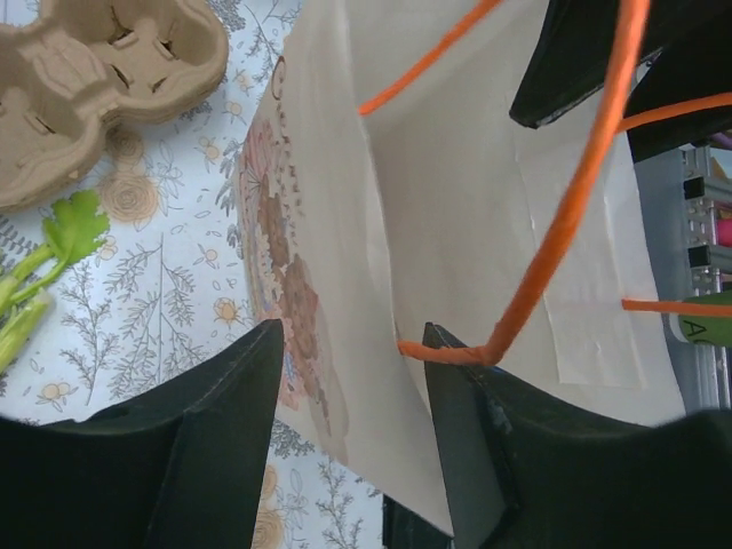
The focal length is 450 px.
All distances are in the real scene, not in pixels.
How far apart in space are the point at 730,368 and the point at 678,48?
70.8 cm

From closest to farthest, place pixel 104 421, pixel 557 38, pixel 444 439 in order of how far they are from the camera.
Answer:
pixel 104 421 < pixel 444 439 < pixel 557 38

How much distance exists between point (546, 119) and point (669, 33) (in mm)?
42

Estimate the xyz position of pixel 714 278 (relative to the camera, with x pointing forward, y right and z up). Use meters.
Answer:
(0.661, 0.533, 0.000)

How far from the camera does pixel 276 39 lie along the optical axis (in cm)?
42.1

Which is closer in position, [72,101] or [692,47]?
[692,47]

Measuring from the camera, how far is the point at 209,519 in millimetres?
81

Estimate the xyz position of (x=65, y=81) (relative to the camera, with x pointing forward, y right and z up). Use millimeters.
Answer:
(285, -187, 126)

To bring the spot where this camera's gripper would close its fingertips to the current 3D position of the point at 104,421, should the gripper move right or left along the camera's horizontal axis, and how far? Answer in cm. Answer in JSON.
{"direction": "left", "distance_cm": 3.7}

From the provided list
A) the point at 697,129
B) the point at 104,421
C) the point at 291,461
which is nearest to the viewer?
the point at 104,421

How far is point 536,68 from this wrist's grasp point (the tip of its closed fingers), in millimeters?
118

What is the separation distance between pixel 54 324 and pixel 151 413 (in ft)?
1.012

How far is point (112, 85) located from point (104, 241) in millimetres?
113

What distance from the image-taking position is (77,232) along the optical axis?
13.01 inches

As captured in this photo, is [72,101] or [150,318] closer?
[72,101]

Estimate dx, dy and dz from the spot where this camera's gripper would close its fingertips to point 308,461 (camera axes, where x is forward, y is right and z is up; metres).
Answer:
(0.236, -0.041, -0.139)

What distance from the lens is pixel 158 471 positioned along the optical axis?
6.0 centimetres

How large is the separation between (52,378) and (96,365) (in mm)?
29

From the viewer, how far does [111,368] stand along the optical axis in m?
0.332

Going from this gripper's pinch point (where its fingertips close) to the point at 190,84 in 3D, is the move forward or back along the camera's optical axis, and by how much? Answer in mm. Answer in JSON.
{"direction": "forward", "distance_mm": 165}

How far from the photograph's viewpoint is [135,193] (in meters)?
0.353

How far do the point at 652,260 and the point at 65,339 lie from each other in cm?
71.0

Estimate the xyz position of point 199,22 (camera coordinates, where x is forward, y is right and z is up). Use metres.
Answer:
(0.324, -0.115, 0.187)

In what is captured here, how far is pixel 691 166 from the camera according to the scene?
69.2 cm

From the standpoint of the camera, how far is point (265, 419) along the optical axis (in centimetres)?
12.8

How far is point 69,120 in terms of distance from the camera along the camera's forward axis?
0.989 ft

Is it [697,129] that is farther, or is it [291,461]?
[291,461]
